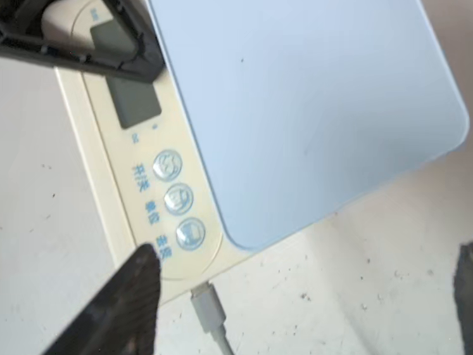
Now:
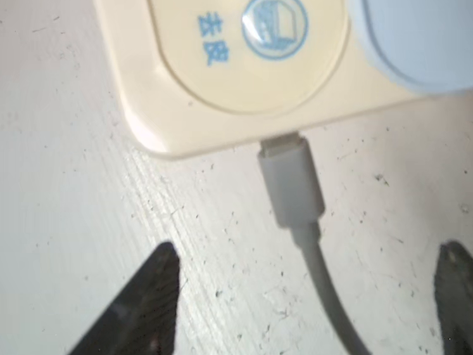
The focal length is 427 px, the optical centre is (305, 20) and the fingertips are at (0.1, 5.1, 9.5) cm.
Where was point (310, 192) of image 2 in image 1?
[217, 310]
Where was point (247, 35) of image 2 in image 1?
[179, 241]
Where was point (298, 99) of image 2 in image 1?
[204, 266]
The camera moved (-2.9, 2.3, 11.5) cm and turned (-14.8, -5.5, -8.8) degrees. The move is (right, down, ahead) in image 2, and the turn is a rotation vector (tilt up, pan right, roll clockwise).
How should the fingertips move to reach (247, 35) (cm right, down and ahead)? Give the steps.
Match in image 1: (179, 241)
Lens distortion: small, but non-square pixels can throw off triangulation
Depth ≈ 8.5 cm
Right of the camera = (x − centre x) × depth ÷ focal length = (247 − 305) × 8.5 ÷ 427 = -1.2 cm
Down from the camera = (y − centre y) × depth ÷ focal length = (35 − 20) × 8.5 ÷ 427 = 0.3 cm
Offset = (right, down, depth) − fingertips = (-1.2, 0.3, 8.5) − (0.1, 5.1, 9.5) = (-1.3, -4.8, -1.0) cm
Would the fingertips close on that exact spot? no
